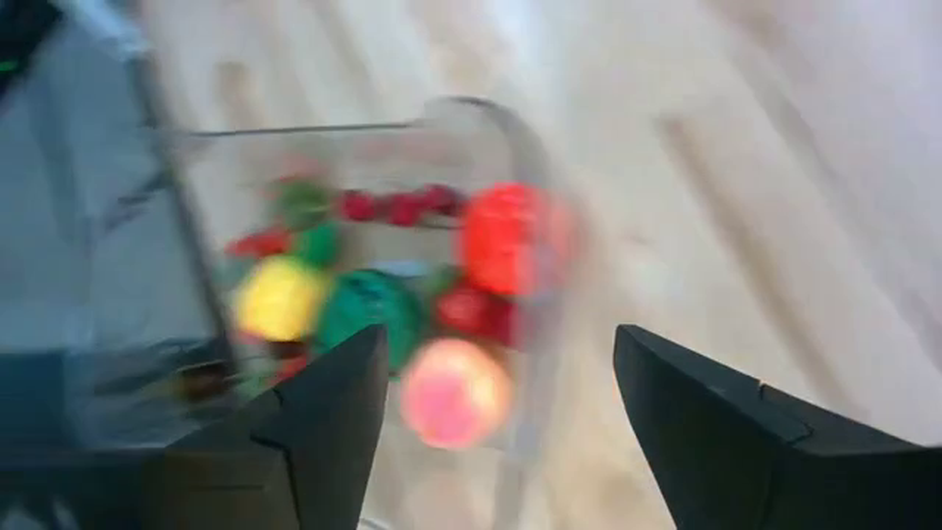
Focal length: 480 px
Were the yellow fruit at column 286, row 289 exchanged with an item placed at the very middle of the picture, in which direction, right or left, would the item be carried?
left

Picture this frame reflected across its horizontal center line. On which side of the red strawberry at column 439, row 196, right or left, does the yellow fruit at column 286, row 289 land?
left

